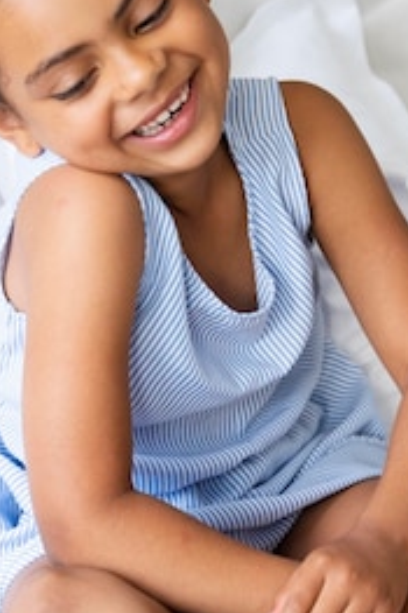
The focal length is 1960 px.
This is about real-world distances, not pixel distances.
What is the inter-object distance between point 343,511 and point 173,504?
146 millimetres

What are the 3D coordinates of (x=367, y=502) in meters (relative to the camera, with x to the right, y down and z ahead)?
(0.14, 0.17, 1.66)

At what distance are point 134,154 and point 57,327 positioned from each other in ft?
0.51

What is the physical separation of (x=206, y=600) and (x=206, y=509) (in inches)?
6.1

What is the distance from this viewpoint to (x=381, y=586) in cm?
146

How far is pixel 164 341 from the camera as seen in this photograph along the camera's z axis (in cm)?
165

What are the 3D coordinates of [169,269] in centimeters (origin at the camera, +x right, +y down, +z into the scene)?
(-3, -3, 164)

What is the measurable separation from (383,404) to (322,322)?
0.49 ft

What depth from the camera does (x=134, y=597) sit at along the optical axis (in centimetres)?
148

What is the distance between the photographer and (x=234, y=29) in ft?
7.36

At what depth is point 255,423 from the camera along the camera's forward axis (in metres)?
1.72

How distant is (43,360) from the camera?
1.56 m

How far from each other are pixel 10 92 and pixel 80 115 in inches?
2.8

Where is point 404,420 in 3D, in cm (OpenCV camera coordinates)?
(17, 10, 164)

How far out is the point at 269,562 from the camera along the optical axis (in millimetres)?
1511

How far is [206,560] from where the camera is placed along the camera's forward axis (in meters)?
1.51

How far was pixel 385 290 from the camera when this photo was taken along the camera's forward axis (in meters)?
1.71

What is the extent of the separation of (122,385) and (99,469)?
7 cm
